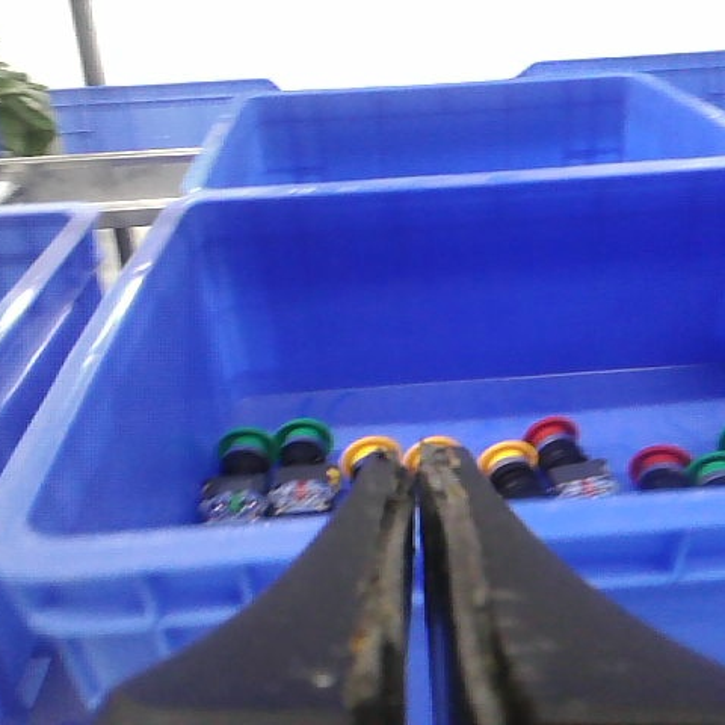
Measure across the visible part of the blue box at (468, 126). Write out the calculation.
Actual size ≈ 42.3 cm
Edge pixels: (207, 143), (719, 111)
Size in the image = sqrt((719 - 207)^2 + (143 - 111)^2) = 513 px
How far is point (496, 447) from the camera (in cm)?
45.0
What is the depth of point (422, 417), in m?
0.530
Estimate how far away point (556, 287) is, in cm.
52.9
